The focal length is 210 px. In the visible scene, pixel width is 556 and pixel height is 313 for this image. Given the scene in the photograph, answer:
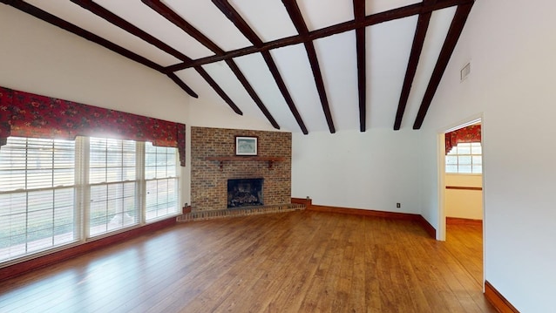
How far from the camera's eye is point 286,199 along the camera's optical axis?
6.41 m

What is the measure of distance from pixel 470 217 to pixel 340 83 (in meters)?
4.22

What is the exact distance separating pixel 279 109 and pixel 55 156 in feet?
13.9

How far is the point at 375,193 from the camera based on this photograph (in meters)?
5.60

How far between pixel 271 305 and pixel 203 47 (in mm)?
4040

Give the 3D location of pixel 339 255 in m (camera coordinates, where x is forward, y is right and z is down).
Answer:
(3.31, 0.98, 1.57)

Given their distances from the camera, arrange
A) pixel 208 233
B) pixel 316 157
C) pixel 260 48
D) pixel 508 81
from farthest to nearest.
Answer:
pixel 316 157 → pixel 208 233 → pixel 260 48 → pixel 508 81

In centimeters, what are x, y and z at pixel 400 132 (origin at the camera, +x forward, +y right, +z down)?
(540, 318, -61)

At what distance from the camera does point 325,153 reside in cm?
617

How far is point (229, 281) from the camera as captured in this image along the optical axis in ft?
8.43

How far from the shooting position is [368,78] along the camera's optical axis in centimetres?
394

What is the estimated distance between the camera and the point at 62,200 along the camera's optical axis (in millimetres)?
3155

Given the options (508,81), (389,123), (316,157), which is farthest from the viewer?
(316,157)

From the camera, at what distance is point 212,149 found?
5.62 metres

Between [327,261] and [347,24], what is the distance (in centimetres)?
347

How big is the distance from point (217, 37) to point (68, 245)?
13.2ft

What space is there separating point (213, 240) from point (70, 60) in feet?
12.0

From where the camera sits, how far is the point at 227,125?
5.78m

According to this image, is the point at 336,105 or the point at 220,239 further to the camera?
the point at 336,105

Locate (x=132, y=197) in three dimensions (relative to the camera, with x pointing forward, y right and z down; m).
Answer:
(4.16, -2.91, 0.82)

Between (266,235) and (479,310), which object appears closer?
(479,310)

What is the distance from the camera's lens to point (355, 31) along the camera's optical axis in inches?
123

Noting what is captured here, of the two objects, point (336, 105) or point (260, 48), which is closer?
point (260, 48)
